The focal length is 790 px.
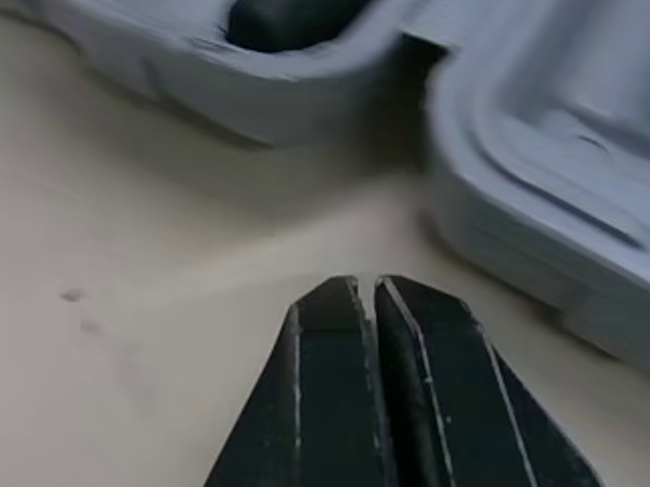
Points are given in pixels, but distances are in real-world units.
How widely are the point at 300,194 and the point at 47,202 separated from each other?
0.119ft

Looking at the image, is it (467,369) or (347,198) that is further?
(347,198)

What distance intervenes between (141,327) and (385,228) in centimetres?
3.7

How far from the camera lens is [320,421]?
63 mm

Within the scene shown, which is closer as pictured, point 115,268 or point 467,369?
point 467,369

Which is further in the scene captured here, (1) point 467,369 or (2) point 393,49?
(2) point 393,49

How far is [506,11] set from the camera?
4.24 inches

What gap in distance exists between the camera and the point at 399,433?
0.068 meters

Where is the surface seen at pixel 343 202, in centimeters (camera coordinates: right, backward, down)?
(0.3, -11.5, -0.6)

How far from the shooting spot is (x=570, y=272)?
0.095m

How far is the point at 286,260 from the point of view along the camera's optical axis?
110 mm

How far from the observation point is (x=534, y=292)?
102 mm

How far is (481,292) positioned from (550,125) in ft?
0.081

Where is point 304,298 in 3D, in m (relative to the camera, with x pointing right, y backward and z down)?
(-0.002, -0.082, 0.006)

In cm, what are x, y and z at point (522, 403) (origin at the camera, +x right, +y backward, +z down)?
(1.7, -6.6, 1.4)

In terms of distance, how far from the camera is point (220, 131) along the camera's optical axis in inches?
4.73

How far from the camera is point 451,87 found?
0.328ft

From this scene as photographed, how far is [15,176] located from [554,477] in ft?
0.288

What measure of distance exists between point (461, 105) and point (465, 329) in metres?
0.035

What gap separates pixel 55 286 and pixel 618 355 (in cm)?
7.6

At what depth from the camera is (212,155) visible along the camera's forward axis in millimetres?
118
